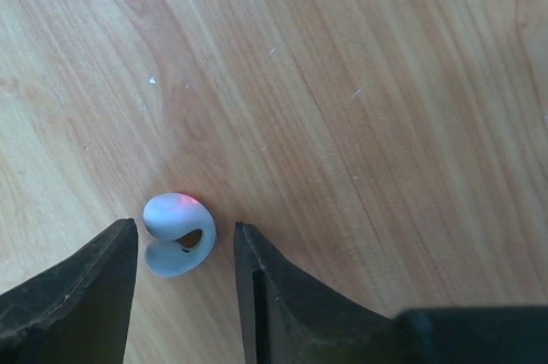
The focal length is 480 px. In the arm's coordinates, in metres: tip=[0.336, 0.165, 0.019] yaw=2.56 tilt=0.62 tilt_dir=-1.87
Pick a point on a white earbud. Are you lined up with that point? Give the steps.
White earbud: pixel (179, 216)
Spot straight below the gripper: (186, 232)
Gap right in the image: about -0.002 m
Gap up in the image: about 0.006 m
Image right, in the arm's axes = (cos(yaw), sin(yaw)) = (cos(2.56), sin(2.56)) = (-0.836, 0.549)
Image up, in the arm's axes = (-sin(yaw), cos(yaw)) = (-0.549, -0.836)
Move = gap right * image right + gap up * image up = -0.002 * (-0.836, 0.549) + 0.006 * (-0.549, -0.836) = (-0.002, -0.006) m
Target = tip + move = (0.336, 0.165) + (-0.002, -0.006) = (0.334, 0.159) m
Distance to move = sqrt((-0.002)^2 + (-0.006)^2) = 0.006 m
Lined up (within 0.02 m)? 0.006 < 0.02, so yes
